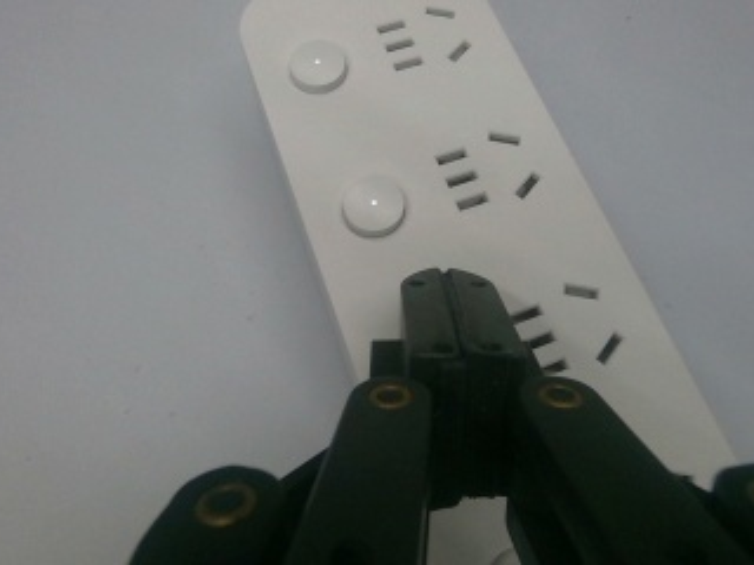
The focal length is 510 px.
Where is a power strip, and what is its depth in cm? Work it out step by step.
Pixel: (437, 182)
Edges: (338, 319), (585, 185)
Span in the image = sqrt((585 - 338)^2 + (319 - 185)^2) = 281 px
Real span: about 6.6 cm
Depth = focal length * real span / span in the image = 510 * 6.6 / 281 = 12.0 cm
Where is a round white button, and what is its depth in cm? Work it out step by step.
Pixel: (319, 64)
Edges: (290, 67), (347, 67)
Span in the image = 347 - 290 = 57 px
Real span: about 1.4 cm
Depth = focal length * real span / span in the image = 510 * 1.4 / 57 = 12.5 cm
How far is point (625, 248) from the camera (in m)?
0.151
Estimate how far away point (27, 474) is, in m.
0.128
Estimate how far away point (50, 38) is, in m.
0.171
